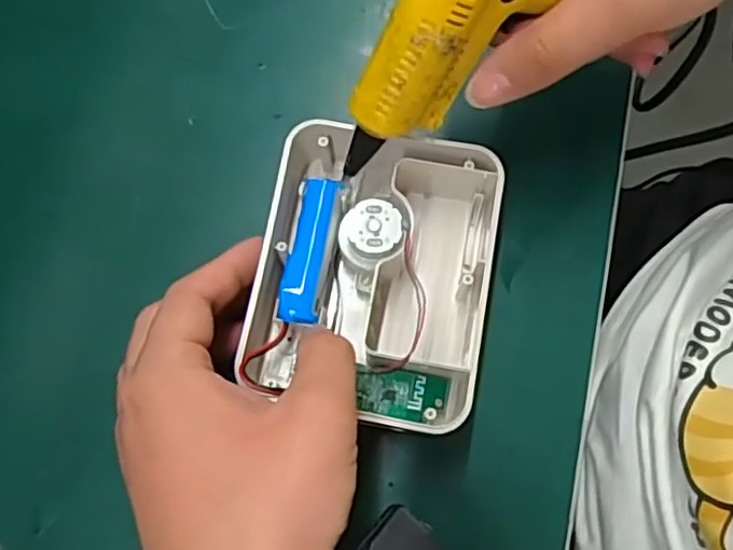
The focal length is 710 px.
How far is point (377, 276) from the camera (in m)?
0.299
